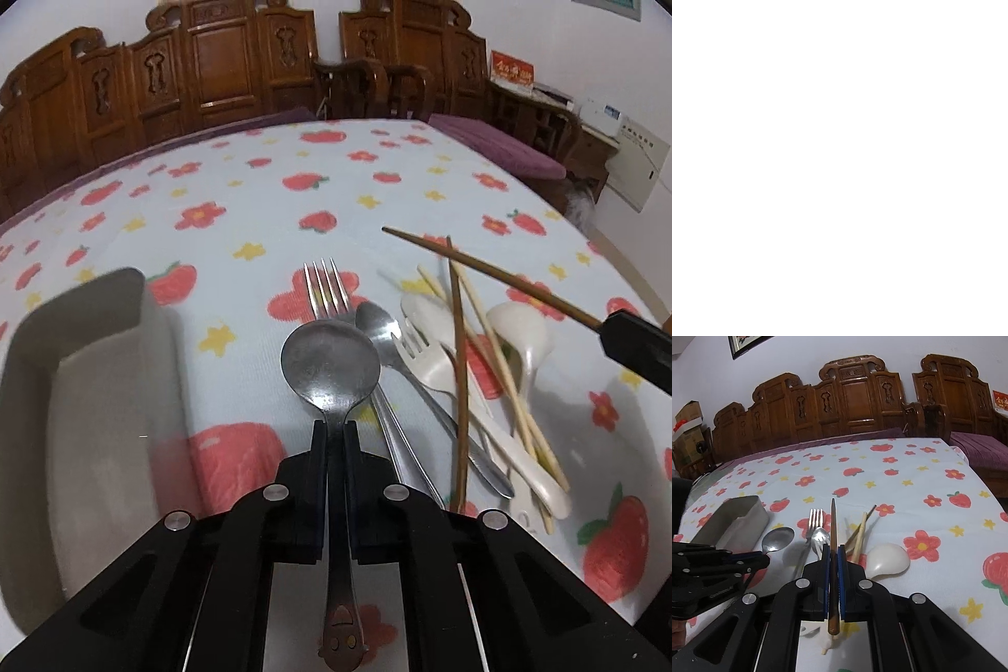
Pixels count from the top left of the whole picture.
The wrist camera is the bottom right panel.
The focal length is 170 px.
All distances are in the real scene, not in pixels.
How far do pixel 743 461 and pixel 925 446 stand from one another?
1440 millimetres

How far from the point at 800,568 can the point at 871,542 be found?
0.11 meters

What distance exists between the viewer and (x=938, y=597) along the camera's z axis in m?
0.15

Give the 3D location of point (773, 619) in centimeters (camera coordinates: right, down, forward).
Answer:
(-2.4, 4.2, 4.8)

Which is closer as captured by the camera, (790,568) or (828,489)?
(790,568)

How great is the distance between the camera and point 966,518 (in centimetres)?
23.2

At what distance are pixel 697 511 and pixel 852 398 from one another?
1.23m

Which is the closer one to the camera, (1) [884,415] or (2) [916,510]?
(2) [916,510]

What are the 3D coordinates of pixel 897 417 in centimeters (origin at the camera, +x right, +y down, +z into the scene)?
(42.5, -63.3, 109.3)

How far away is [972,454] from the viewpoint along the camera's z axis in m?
0.61

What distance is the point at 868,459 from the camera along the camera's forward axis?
0.48m

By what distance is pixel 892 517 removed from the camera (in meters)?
0.27

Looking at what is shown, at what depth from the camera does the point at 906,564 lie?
0.605 ft

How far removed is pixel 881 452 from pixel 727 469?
2.814 ft

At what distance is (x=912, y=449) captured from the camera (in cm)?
50.3

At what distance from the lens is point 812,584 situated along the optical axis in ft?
0.25

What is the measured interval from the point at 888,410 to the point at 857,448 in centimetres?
76.6

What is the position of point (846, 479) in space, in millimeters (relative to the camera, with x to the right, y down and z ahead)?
(16, -58, 408)

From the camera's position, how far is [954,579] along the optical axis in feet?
0.53

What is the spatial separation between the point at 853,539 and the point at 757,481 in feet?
1.46

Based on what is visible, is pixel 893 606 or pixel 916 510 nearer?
pixel 893 606

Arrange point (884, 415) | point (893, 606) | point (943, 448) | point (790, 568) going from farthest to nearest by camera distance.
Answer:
point (884, 415) > point (943, 448) > point (790, 568) > point (893, 606)

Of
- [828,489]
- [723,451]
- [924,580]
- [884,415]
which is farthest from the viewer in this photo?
[723,451]
